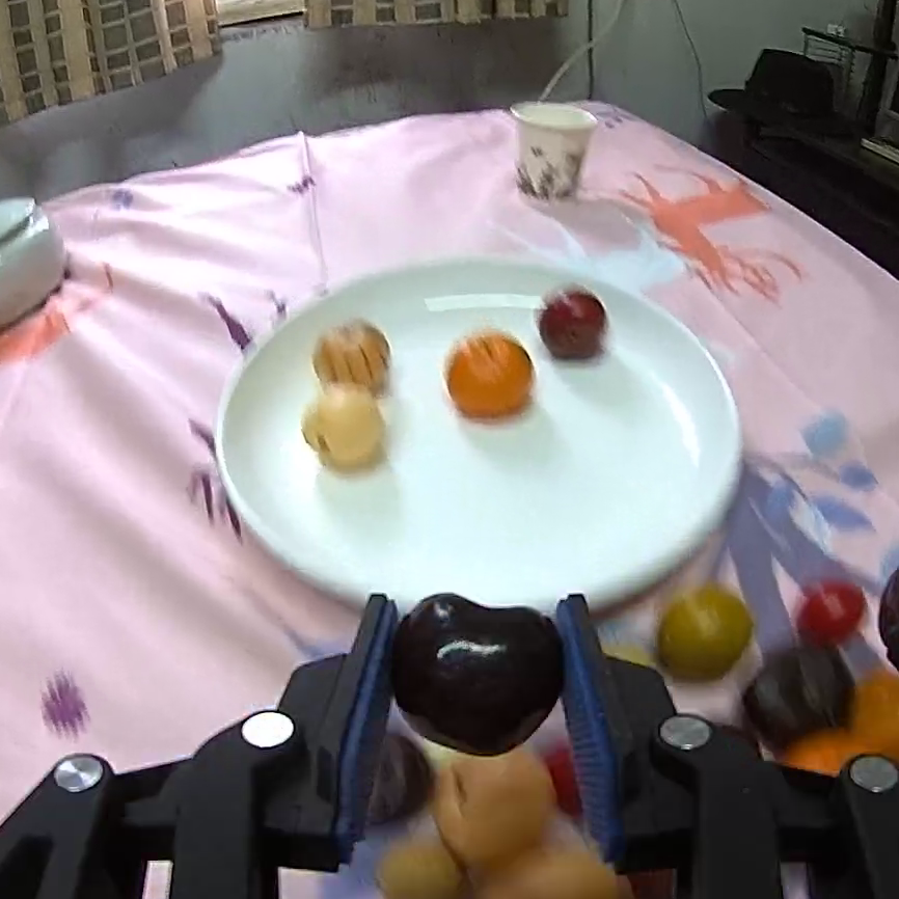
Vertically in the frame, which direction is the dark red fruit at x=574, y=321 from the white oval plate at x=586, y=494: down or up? up
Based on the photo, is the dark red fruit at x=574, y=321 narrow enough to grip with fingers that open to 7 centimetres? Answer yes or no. yes
